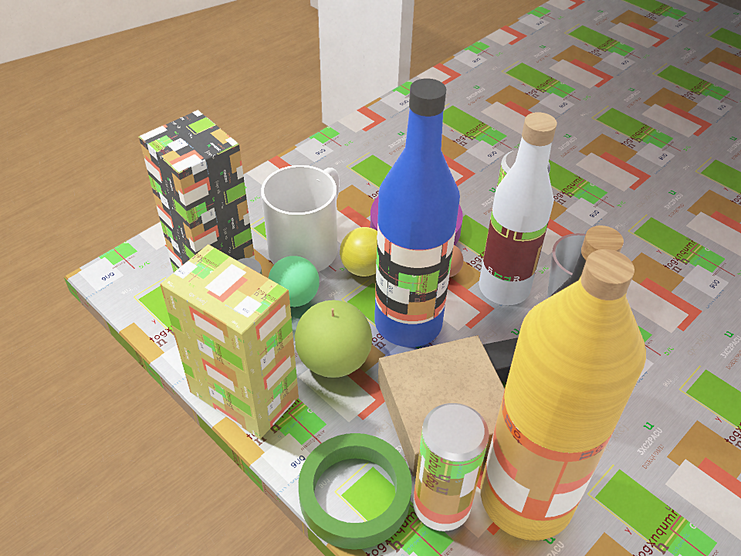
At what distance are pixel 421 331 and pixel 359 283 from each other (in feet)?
0.375

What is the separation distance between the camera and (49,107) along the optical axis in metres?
2.637

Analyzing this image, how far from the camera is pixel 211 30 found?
2996 mm

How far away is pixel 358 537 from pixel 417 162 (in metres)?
0.328

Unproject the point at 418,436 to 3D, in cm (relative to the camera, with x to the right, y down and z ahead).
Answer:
(4.4, 14.6, 70.4)

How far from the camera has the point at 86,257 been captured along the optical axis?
216.1 cm

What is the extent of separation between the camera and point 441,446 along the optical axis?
0.595 m

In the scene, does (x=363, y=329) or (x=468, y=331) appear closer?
(x=363, y=329)

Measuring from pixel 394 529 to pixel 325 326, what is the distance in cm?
20.1

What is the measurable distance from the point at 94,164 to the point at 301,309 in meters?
1.813

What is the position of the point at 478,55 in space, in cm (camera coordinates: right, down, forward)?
(17.2, -35.4, 122.1)

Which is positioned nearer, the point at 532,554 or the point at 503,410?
the point at 503,410

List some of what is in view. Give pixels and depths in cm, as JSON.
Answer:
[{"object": "bottle", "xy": [563, 399], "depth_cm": 52.4}]

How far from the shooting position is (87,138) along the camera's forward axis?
2525 millimetres

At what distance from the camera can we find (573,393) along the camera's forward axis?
0.515m

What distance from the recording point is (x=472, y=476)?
0.618 metres

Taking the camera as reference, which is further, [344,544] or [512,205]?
[512,205]

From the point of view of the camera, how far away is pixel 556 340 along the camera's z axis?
51.2cm
